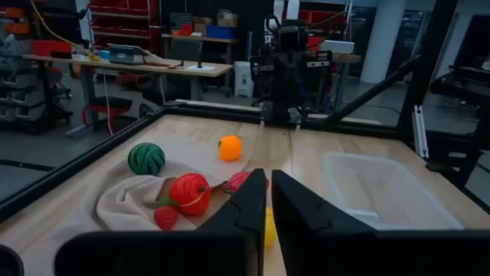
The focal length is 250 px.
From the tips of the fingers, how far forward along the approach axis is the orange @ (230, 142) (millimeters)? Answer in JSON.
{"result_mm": 387}

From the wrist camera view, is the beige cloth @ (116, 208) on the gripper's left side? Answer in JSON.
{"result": true}

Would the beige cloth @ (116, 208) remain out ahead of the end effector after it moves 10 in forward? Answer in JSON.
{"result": false}

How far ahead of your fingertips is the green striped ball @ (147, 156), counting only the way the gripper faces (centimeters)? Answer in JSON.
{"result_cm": 29}

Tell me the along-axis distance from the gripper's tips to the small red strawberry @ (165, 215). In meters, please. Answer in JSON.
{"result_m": 0.18}

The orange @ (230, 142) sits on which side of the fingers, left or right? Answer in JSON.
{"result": "left"}

